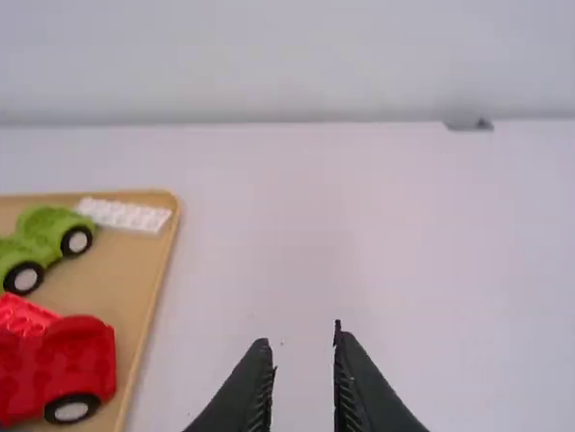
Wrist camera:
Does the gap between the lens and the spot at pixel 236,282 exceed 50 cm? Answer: No.
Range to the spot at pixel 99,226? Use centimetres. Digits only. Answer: 36.3
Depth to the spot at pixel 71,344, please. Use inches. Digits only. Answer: 9.5
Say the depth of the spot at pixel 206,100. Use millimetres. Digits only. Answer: 545
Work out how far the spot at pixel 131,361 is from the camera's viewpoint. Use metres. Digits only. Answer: 0.259
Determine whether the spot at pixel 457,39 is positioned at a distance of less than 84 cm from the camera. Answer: Yes.
